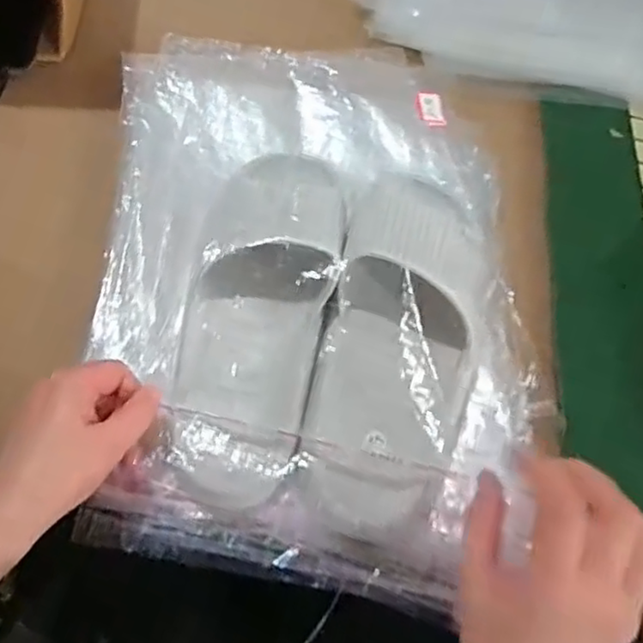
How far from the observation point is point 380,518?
0.47 meters

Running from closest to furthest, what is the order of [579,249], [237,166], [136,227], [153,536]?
[153,536] < [136,227] < [237,166] < [579,249]

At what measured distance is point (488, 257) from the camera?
1.806 ft

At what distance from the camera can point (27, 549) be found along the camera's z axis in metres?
0.39

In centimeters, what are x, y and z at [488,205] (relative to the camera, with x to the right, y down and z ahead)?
(14.5, -11.0, 59.6)

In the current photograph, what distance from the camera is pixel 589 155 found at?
66.8cm

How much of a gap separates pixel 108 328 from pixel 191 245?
0.09m

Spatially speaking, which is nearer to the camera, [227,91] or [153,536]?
[153,536]

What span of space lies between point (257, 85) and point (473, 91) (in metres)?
0.22

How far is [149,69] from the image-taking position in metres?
0.58

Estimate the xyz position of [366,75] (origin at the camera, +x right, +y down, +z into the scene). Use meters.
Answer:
(0.047, -0.255, 0.639)

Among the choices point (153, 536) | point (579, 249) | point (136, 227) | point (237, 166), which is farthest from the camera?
point (579, 249)

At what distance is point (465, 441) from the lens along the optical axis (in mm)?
506

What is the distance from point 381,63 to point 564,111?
199 millimetres

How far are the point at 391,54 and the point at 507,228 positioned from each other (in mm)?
226

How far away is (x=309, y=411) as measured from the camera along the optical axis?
474 millimetres

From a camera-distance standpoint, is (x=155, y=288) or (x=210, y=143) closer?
(x=155, y=288)

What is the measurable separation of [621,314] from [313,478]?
0.30 m

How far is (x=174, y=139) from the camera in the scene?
558 millimetres

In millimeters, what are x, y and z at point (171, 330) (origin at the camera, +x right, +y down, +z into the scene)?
(-117, 3, 492)

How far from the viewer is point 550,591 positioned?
39.0cm

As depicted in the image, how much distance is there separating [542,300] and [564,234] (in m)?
0.08
